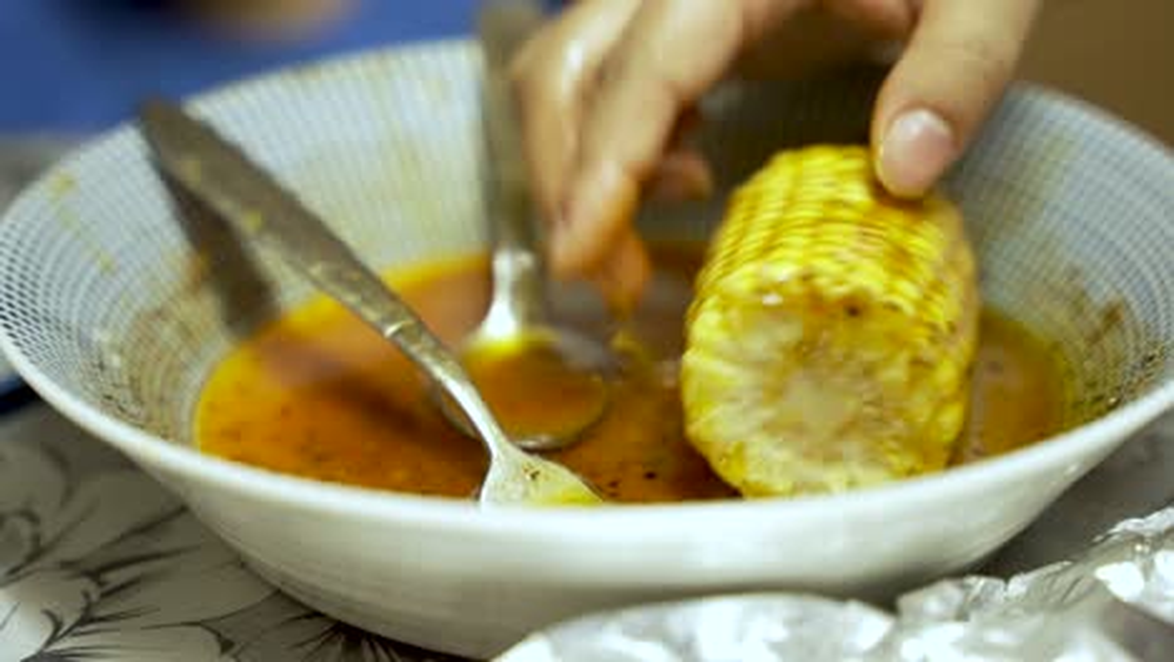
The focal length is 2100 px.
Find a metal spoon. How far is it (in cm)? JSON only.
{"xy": [347, 287], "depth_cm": 44.3}
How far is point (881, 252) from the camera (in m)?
0.411
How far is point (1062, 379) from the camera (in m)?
0.458
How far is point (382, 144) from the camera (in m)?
0.529
